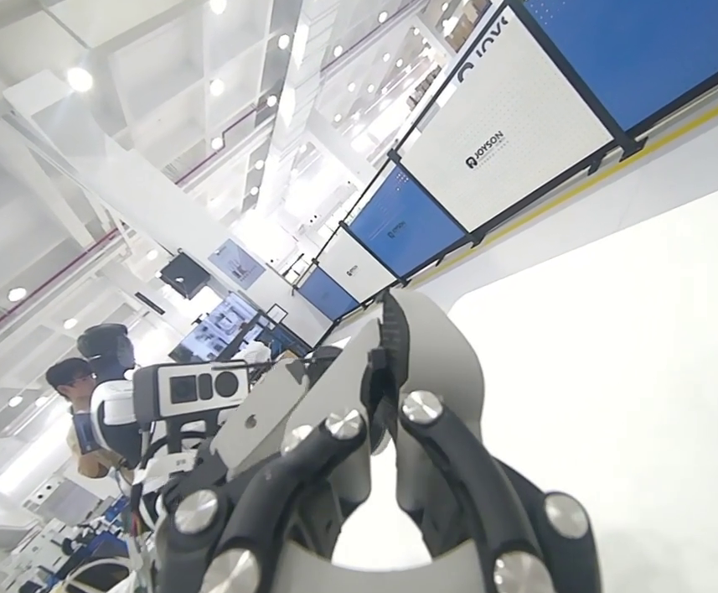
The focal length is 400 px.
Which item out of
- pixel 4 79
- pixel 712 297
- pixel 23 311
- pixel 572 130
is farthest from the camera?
pixel 23 311

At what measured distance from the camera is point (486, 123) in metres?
2.483

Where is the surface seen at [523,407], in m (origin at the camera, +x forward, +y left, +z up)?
(0.389, -0.183, -0.122)

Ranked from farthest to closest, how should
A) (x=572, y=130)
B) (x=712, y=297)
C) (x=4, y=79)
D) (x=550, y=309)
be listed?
(x=4, y=79) → (x=572, y=130) → (x=550, y=309) → (x=712, y=297)

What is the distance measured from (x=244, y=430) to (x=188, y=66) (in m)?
5.959

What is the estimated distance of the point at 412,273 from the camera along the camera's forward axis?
3.832m

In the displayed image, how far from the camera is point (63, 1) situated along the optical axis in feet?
12.236

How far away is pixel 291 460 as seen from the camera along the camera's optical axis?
7.9cm

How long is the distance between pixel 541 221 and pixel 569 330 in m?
2.195

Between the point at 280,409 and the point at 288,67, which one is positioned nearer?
the point at 280,409

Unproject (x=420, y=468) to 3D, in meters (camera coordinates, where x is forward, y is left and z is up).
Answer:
(0.083, -0.015, -0.040)

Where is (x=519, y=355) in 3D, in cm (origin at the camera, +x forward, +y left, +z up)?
(46.5, -21.1, -7.7)

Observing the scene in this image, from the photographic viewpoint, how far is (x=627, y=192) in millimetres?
1779

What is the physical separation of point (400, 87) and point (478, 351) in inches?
263.86

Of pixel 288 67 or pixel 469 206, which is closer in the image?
pixel 469 206

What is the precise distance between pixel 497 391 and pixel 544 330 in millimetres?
97

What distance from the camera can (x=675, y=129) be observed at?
179.2 cm

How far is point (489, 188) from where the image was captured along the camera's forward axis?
2.777 metres

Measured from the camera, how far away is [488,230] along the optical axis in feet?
9.824

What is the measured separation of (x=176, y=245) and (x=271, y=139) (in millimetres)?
3063

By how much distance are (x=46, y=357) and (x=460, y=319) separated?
23.052ft

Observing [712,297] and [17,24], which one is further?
[17,24]

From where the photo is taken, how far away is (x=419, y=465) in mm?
84
